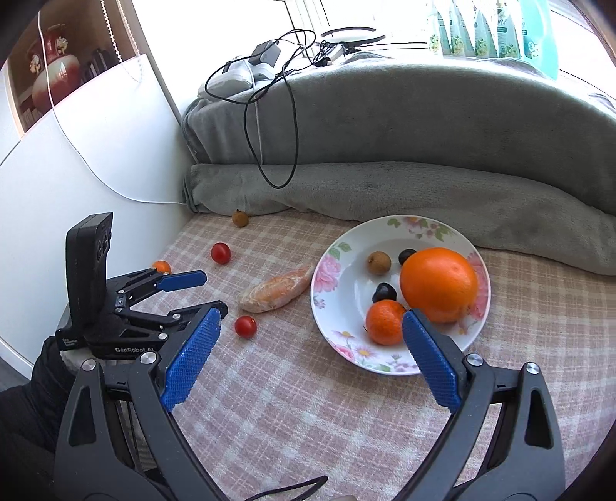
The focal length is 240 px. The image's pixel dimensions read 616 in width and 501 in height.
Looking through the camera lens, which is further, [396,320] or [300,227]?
[300,227]

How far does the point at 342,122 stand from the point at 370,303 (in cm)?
22.1

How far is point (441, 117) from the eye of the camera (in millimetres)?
208

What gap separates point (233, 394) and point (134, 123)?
1.616 ft

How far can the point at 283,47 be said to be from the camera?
36.4cm

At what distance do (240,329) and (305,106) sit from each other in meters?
0.288

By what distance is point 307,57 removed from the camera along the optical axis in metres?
0.440

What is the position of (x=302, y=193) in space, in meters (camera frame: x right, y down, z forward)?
(-0.010, -0.070, 0.327)

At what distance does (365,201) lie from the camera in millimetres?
287

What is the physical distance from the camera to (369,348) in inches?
7.29

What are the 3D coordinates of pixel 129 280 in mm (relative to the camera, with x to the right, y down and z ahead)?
(-199, 42, 206)

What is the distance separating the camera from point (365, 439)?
0.144m

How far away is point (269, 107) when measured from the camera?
1.001 ft

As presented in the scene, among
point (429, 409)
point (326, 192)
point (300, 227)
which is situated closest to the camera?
point (429, 409)

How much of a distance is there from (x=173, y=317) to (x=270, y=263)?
171mm

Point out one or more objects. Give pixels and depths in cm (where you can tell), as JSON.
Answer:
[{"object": "brown longan", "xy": [240, 218], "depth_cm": 38.8}, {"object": "cherry tomato", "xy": [245, 326], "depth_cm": 24.1}, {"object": "small mandarin", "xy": [385, 322], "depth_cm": 18.1}, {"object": "white wall", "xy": [96, 162]}, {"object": "flowered white plate", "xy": [347, 339], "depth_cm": 19.3}]

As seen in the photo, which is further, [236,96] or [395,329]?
[236,96]

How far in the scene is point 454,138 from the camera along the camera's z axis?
0.215 meters
